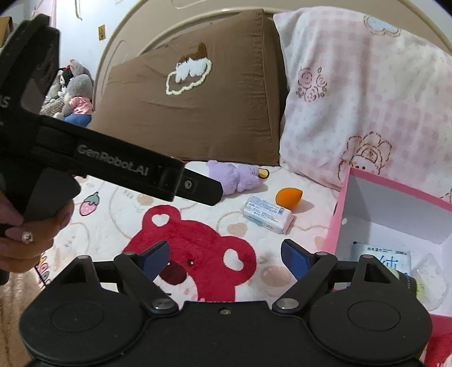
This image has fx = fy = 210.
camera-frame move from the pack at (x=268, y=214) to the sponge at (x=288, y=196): 37 mm right, 30 mm up and 2 mm forward
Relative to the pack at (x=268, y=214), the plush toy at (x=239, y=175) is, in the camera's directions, 45 mm left, 71 mm up and 56 mm forward.
